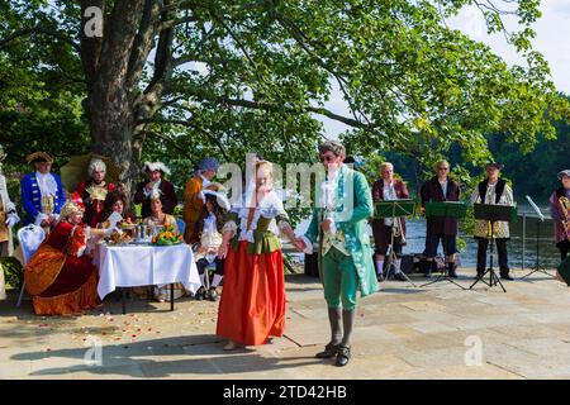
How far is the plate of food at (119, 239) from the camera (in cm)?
836.7
